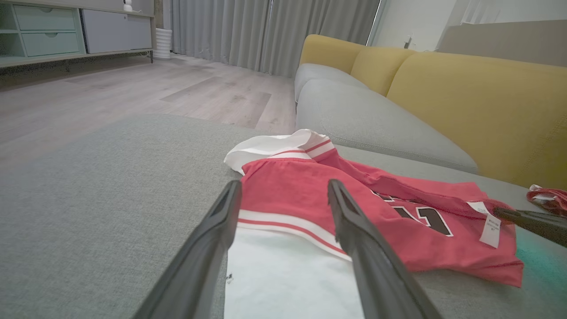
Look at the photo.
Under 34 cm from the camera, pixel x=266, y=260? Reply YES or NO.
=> YES.
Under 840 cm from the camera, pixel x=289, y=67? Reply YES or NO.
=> YES.
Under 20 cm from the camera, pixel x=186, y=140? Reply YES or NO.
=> NO.
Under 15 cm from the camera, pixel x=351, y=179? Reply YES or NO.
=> NO.
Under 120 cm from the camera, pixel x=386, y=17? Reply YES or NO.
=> NO.
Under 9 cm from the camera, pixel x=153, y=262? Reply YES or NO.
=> NO.
